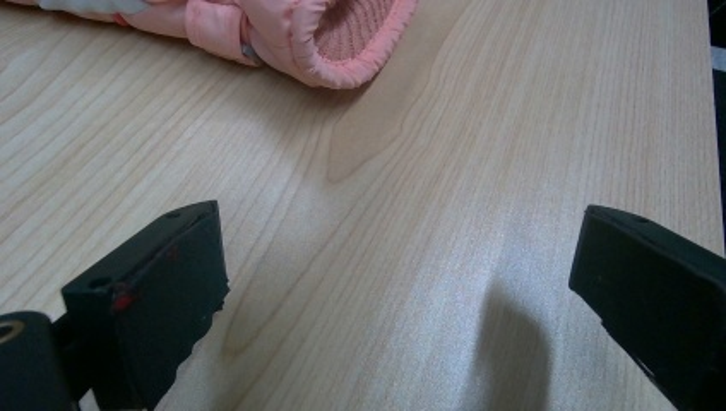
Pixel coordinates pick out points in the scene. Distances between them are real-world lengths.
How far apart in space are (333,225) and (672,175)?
12.6cm

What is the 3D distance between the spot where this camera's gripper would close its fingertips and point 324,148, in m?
0.039

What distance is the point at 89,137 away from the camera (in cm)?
12.4

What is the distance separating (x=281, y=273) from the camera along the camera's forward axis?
10.5cm

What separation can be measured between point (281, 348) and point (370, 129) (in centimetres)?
8.0

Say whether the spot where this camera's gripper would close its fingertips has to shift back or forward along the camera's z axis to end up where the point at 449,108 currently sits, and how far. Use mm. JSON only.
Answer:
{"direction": "forward", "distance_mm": 30}

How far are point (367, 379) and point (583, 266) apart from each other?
2.29 inches

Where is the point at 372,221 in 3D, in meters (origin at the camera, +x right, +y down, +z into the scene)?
(0.003, 0.005, 0.116)

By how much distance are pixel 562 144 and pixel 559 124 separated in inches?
0.42

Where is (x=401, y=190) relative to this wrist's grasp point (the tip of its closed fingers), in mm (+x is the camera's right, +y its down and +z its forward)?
(3, -12, 9)

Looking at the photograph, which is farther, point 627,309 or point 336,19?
point 336,19

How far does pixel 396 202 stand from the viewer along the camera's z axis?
0.120 m

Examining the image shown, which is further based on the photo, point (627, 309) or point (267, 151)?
point (267, 151)

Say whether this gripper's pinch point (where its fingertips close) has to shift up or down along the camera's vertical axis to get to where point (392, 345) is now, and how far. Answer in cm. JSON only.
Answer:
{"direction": "down", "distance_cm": 2.9}

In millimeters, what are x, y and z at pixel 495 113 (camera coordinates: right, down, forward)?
(52, -36, 144)

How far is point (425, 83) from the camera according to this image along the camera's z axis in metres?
0.150

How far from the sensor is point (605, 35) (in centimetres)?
17.8

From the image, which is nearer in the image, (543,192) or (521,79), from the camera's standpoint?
(543,192)

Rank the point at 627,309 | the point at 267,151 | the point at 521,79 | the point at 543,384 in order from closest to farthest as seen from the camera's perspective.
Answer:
the point at 627,309 → the point at 543,384 → the point at 267,151 → the point at 521,79

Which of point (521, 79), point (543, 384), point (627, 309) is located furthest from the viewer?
point (521, 79)

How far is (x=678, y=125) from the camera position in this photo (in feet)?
0.491

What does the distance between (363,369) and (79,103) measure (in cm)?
13.3

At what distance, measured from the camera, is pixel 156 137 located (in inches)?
4.96

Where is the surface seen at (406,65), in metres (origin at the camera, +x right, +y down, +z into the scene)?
(0.018, -0.058, 0.155)

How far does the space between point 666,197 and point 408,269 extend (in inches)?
3.89

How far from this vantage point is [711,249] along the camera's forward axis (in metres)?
0.121

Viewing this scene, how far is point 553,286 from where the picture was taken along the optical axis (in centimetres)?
11.0
